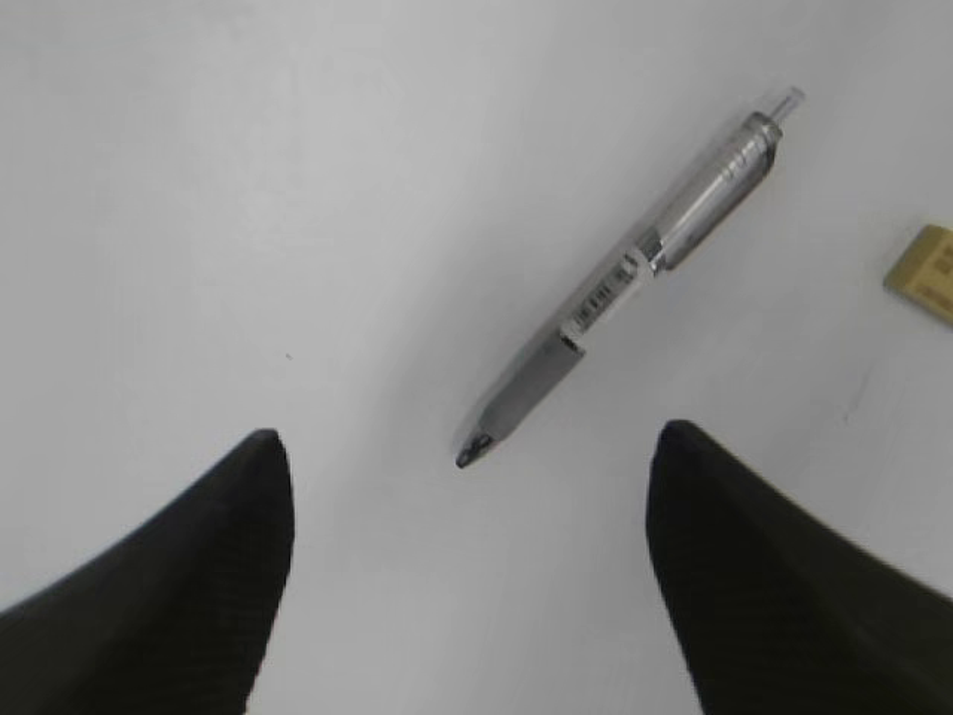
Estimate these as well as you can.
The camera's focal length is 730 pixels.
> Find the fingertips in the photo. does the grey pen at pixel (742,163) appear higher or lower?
In the photo, the grey pen at pixel (742,163) appears higher than the fingertips.
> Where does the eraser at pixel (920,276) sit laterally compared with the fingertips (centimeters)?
Should be 12.9 cm right.
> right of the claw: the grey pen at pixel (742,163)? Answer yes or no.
Yes
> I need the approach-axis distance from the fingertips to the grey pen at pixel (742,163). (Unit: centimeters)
I'd say 9.8 cm.
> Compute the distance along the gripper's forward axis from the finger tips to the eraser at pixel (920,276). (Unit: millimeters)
Approximately 93 mm.
